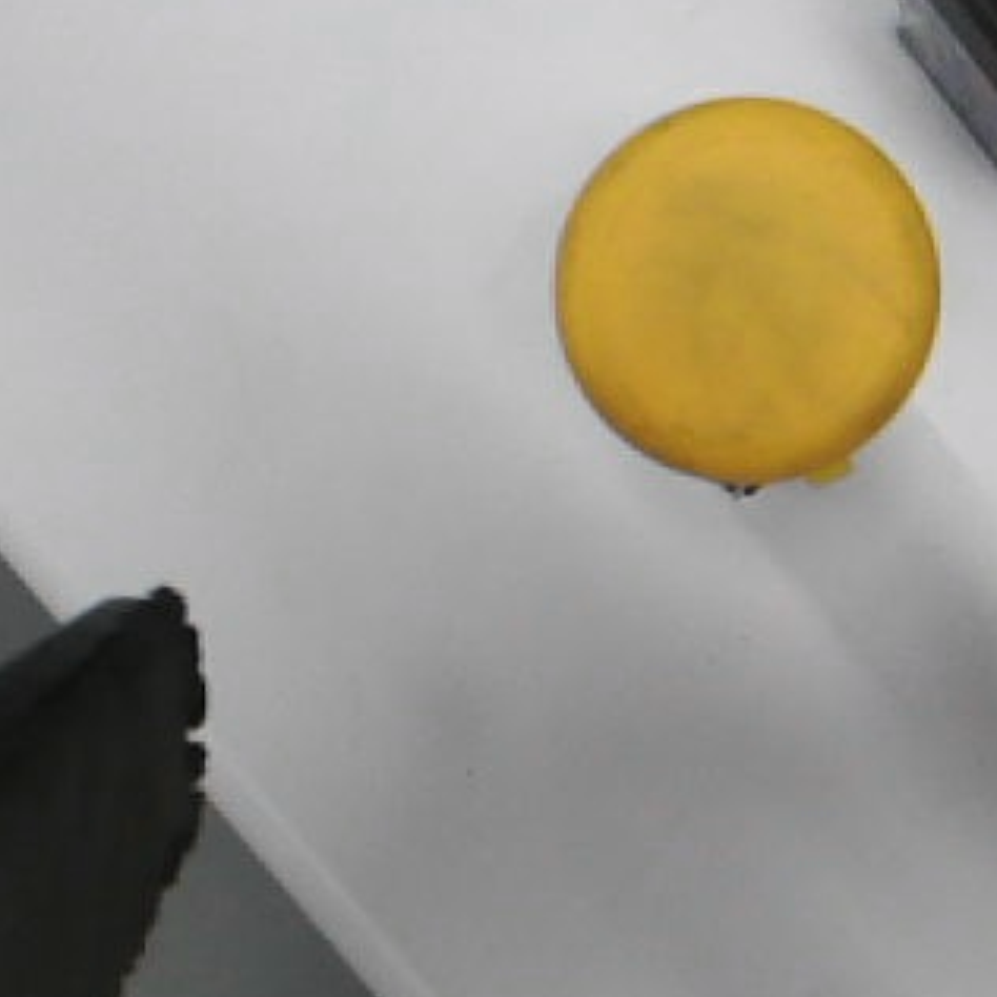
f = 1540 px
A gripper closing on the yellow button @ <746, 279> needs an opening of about 3.7 cm.
